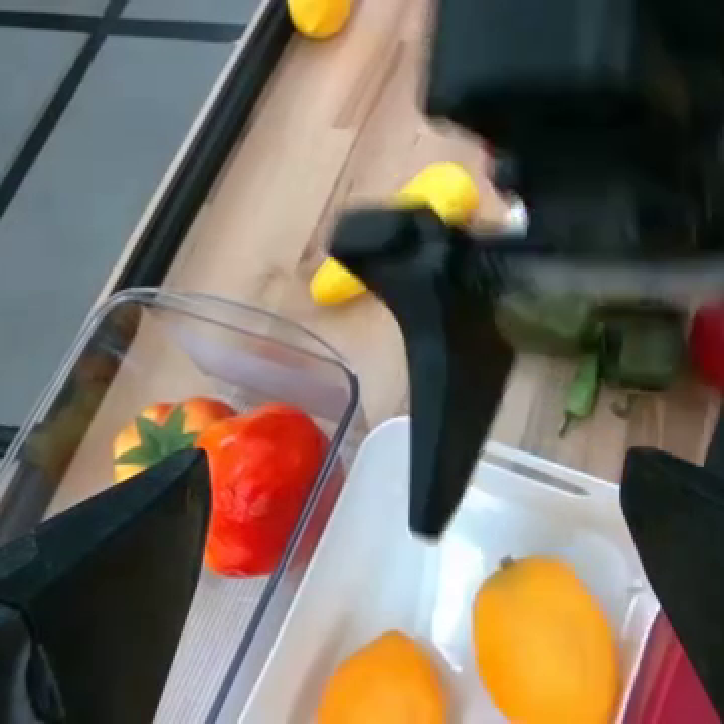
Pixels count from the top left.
Is the yellow squash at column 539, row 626 most distant from the left or right edge of the photo? Answer in JSON. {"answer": "left"}
If a vertical line through the gripper splits the frame and I delete the piece holding the yellow squash, is it the right or left piece that gets deleted? Answer in JSON. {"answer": "right"}
